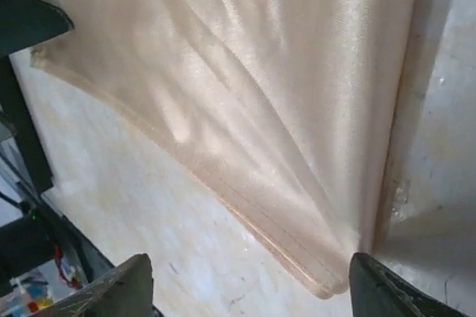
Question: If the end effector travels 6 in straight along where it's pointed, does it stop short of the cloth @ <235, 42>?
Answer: no

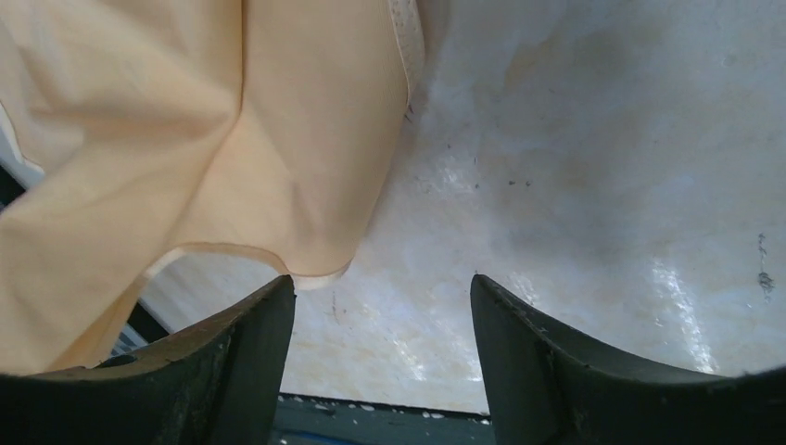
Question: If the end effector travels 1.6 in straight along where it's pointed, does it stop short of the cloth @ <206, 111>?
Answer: yes

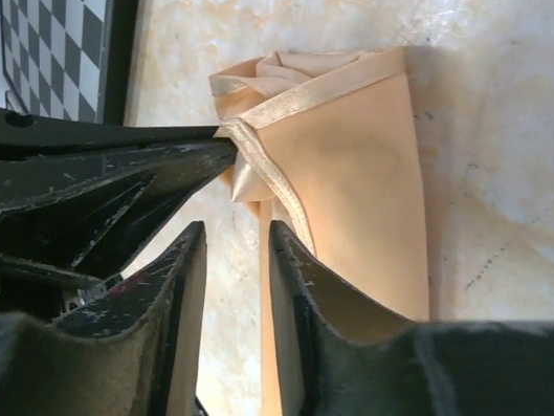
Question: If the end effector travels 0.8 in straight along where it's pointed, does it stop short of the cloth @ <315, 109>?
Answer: yes

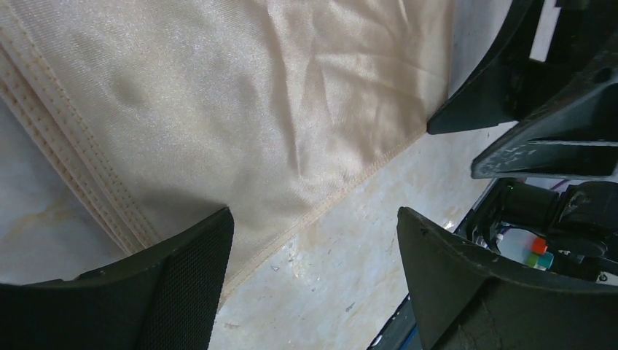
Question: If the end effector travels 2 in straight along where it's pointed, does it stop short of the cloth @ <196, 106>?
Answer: no

